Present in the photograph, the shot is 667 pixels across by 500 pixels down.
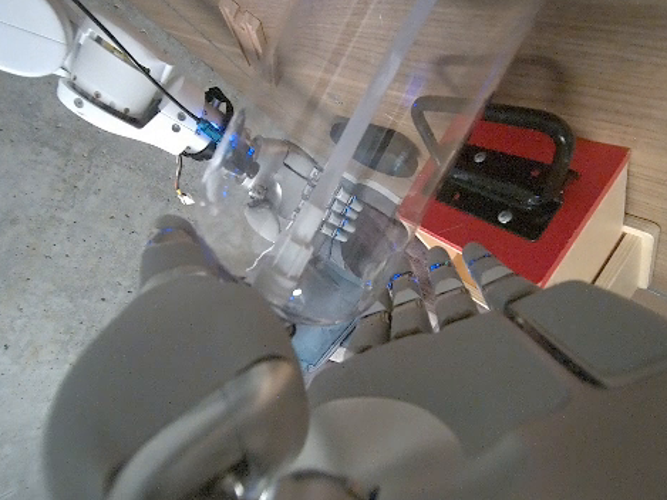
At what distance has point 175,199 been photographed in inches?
33.10

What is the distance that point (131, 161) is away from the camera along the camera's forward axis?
0.744 meters

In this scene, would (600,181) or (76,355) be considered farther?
(76,355)

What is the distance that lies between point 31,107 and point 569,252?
837 millimetres

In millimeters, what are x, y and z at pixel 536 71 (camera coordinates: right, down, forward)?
(106, -85, 161)

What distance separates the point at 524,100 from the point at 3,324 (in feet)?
3.307

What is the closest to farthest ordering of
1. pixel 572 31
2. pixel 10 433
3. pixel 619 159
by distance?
1. pixel 572 31
2. pixel 619 159
3. pixel 10 433

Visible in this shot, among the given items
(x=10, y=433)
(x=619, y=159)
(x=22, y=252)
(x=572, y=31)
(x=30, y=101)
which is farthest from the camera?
(x=10, y=433)

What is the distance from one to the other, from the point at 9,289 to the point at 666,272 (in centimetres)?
107.2

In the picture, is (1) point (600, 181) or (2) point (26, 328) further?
(2) point (26, 328)

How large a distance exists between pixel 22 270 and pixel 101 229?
15.9 cm

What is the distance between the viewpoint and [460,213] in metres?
0.218

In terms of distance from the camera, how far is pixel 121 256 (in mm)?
813

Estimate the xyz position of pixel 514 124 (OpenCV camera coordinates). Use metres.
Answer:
(0.092, -0.058, 0.157)

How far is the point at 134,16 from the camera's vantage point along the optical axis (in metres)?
0.652

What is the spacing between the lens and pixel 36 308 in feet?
2.439

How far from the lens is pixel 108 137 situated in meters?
0.699

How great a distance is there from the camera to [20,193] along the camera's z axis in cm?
64.6

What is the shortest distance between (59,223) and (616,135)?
0.912 m

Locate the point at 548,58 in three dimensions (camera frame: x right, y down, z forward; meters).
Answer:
(0.104, -0.084, 0.150)

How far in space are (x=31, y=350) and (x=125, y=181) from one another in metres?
0.431

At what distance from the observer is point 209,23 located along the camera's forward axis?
437 millimetres

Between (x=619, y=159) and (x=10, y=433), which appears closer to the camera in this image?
(x=619, y=159)
